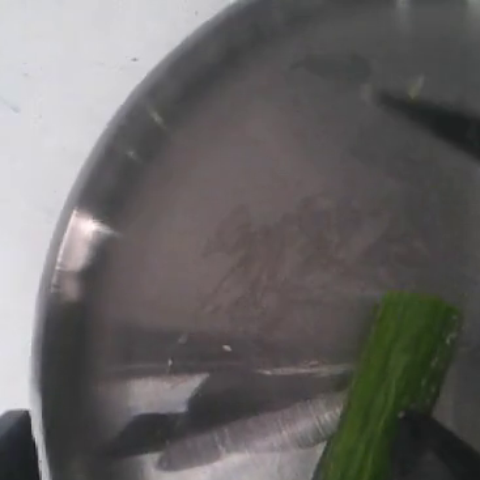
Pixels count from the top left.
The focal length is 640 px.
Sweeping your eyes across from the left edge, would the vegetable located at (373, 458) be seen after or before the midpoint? after
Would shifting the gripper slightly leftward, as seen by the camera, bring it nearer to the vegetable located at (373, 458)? no
